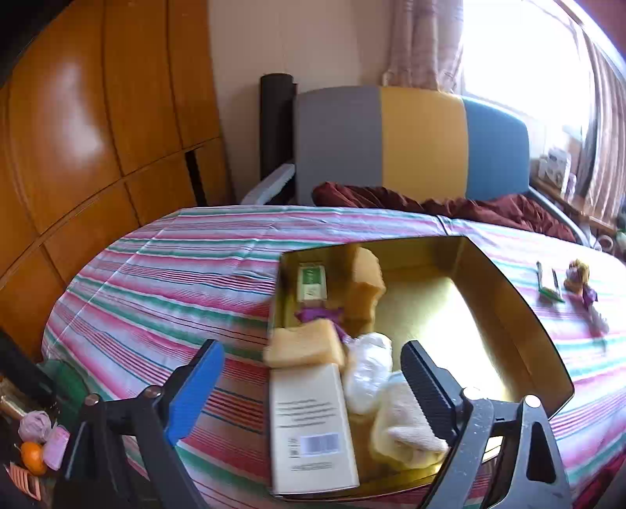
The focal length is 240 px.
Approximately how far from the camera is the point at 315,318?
0.237m

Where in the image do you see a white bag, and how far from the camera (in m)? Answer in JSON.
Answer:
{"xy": [367, 371], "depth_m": 0.178}

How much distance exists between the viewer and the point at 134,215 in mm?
687

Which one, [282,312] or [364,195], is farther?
[364,195]

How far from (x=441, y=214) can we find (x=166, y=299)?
0.579 metres

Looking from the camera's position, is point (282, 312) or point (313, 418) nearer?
point (313, 418)

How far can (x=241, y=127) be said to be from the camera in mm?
1151

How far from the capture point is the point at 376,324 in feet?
0.866

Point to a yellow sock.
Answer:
(578, 274)

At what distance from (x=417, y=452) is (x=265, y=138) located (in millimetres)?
1205

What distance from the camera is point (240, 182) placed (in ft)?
4.457

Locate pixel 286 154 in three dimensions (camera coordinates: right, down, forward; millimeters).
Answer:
(-113, -561, 1030)

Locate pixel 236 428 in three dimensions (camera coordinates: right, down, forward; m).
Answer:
(-0.068, 0.141, 0.179)

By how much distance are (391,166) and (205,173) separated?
884mm

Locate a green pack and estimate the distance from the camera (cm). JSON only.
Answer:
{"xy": [310, 282], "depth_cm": 28.6}

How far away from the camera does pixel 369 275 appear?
0.248 metres

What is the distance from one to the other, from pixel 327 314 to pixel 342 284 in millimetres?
86

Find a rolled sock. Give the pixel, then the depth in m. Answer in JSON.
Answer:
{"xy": [403, 426], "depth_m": 0.129}

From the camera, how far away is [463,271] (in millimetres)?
309

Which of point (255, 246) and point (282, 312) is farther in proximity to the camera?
point (255, 246)

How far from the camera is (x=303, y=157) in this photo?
95.4cm

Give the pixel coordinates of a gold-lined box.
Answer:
(520, 313)

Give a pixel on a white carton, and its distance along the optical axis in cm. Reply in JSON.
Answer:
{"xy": [308, 426], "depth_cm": 13.3}
